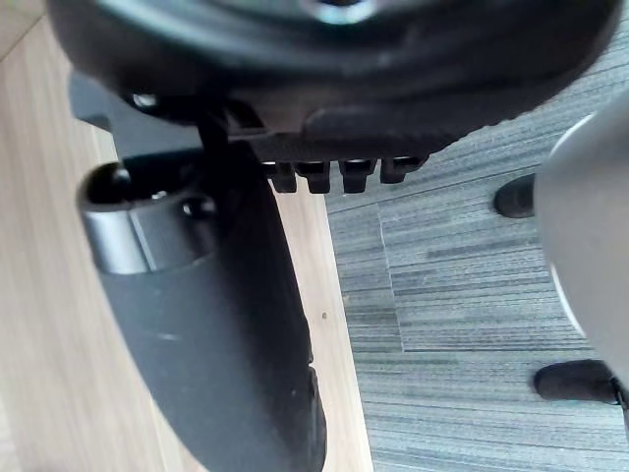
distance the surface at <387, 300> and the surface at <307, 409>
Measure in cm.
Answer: 58 centimeters.
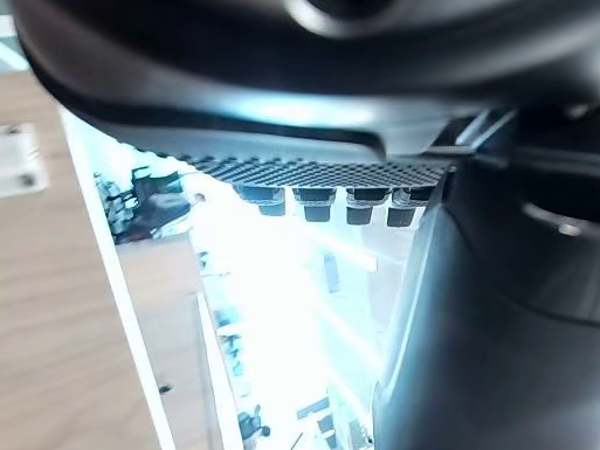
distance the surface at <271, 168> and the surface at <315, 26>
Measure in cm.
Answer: 4 centimeters.
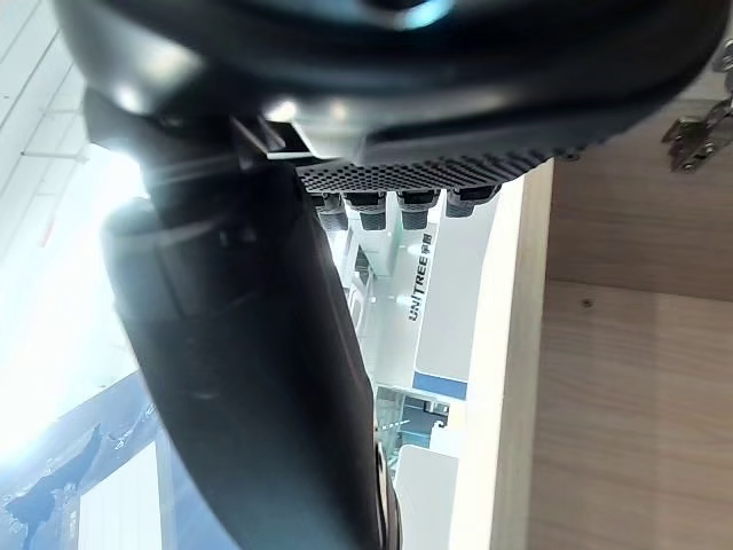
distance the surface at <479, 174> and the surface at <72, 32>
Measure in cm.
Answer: 7 centimeters.
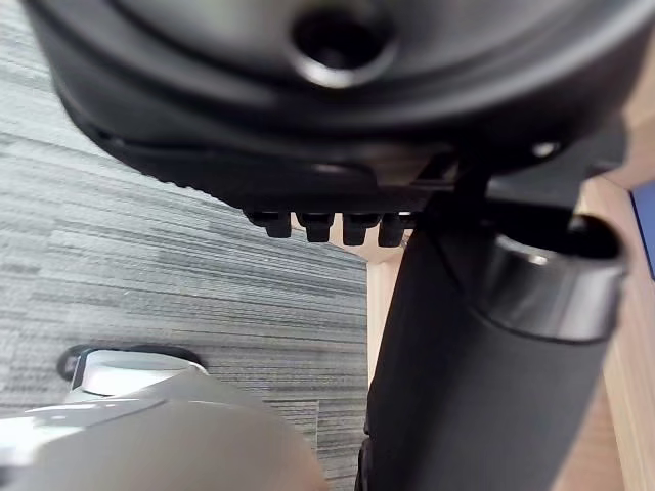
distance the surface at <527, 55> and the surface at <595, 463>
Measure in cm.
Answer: 44 centimeters.
